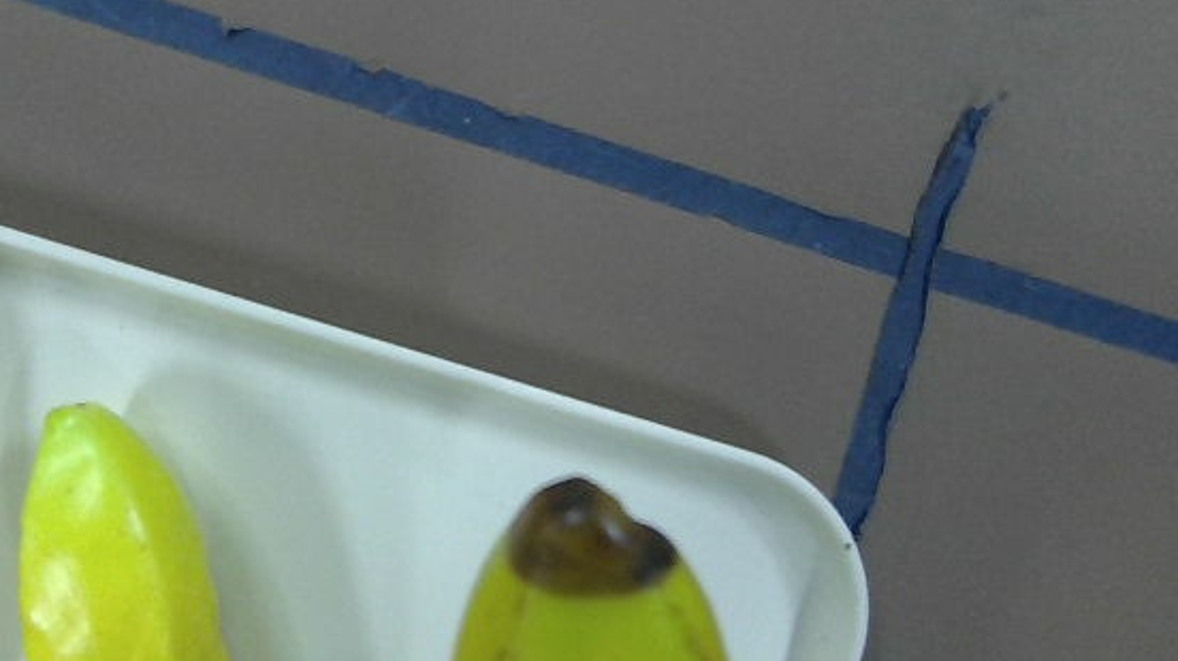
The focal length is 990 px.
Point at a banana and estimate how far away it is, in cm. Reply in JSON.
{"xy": [587, 638], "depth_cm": 14.5}
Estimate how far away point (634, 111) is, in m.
0.23
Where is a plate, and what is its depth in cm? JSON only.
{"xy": [355, 468], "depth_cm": 21.7}
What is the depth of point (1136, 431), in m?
0.23
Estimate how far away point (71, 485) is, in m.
0.19
